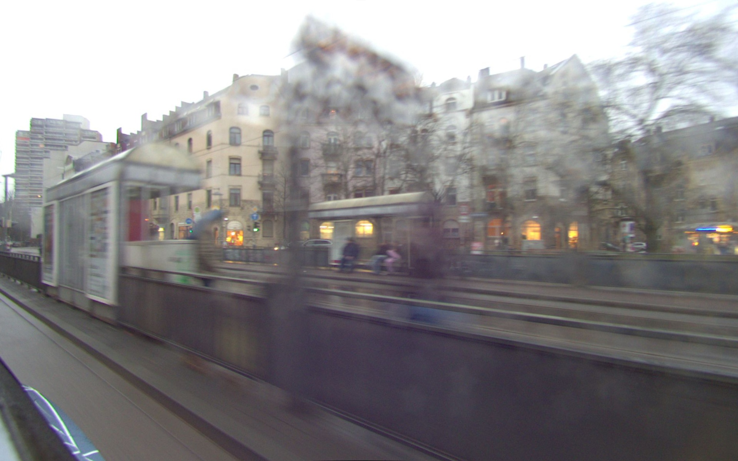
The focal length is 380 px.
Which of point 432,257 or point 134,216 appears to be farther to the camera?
point 134,216

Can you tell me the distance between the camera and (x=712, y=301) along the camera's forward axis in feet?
25.8

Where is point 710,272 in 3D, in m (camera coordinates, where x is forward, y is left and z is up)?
(8.63, -7.81, -0.94)

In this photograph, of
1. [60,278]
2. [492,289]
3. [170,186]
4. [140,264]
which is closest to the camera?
[140,264]

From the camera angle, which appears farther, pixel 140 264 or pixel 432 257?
pixel 140 264

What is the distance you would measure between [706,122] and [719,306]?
514 inches

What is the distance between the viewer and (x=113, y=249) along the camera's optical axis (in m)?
5.87

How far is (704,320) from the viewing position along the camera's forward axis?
6.88 m

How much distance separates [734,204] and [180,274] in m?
55.0

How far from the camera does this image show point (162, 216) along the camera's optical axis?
643 cm

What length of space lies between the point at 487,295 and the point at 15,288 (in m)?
13.8

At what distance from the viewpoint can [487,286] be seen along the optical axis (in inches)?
419

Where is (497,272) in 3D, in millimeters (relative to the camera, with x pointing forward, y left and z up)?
(11812, -4140, -1292)

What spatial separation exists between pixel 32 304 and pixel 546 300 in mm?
11593

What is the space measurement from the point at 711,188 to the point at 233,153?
6239cm

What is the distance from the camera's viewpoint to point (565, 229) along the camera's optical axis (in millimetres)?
39272

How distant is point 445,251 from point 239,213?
4389 centimetres

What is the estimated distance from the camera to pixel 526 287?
10503 mm

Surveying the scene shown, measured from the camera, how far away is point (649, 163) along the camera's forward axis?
16491 millimetres

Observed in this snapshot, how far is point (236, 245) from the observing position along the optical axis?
43889 millimetres

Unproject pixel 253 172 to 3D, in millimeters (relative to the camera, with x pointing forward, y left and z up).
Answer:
(44484, 12705, 6406)

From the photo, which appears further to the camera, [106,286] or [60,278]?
[60,278]

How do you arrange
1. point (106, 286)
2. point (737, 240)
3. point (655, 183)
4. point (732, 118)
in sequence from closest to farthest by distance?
point (106, 286), point (732, 118), point (655, 183), point (737, 240)
